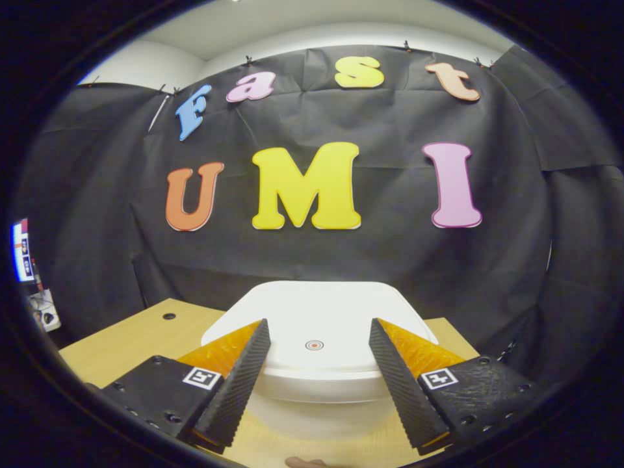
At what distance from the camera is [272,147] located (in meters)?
0.661

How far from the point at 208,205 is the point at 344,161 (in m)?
0.517

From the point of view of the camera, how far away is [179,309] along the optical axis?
2.217 feet

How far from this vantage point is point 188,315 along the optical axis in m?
0.634

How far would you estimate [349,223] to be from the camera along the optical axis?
0.616m

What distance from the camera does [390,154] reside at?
0.571 m

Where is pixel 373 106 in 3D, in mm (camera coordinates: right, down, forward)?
(208, -515, 578)

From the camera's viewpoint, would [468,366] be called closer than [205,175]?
Yes

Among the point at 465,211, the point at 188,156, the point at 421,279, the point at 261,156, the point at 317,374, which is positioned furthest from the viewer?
the point at 188,156

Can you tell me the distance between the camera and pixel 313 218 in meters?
0.643

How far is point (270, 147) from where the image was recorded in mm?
662

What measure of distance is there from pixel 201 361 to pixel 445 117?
33.65 inches

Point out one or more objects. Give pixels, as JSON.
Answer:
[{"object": "bin", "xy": [320, 409]}]

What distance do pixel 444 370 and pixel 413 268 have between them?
0.564 m

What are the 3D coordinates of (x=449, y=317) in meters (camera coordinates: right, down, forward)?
(0.486, 0.335, 0.562)

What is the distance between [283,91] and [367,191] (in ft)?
1.954

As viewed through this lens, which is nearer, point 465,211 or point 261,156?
point 465,211

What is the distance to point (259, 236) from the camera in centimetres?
68.4
